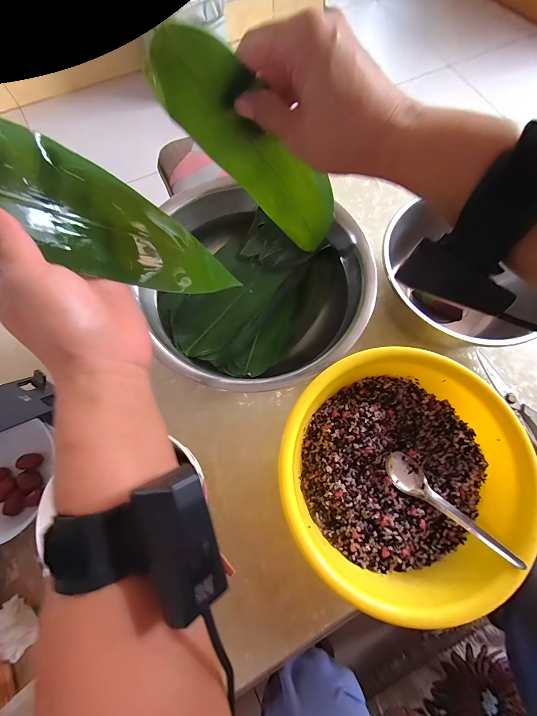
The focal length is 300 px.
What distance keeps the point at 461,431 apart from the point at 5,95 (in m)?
1.825

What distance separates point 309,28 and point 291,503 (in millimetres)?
358

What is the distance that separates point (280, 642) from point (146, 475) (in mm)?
335

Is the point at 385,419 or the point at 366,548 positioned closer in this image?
the point at 366,548

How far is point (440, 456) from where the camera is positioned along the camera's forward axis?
38.1 centimetres

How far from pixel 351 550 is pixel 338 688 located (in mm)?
157

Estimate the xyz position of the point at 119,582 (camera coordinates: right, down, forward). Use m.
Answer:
(-0.074, 0.113, 0.147)

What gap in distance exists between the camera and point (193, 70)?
0.192 meters

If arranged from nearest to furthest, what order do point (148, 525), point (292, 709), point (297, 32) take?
point (148, 525), point (297, 32), point (292, 709)

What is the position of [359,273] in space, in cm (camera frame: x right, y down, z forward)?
(12.8, -11.6, 41.5)

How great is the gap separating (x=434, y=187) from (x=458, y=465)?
0.339 m

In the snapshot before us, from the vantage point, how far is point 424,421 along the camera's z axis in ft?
1.280

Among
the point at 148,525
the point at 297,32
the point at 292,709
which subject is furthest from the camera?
the point at 292,709

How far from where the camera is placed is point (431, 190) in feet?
0.584

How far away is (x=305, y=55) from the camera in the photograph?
0.557ft

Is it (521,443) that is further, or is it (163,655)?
(521,443)

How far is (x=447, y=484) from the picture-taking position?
1.170 ft

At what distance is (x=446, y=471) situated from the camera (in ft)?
1.214

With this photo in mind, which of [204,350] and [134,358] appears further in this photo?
[204,350]

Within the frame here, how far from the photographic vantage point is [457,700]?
0.488m

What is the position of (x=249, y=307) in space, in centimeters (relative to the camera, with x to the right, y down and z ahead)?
(-2.8, -7.3, 44.8)

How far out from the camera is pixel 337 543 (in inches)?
13.48

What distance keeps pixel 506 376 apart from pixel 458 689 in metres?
0.562
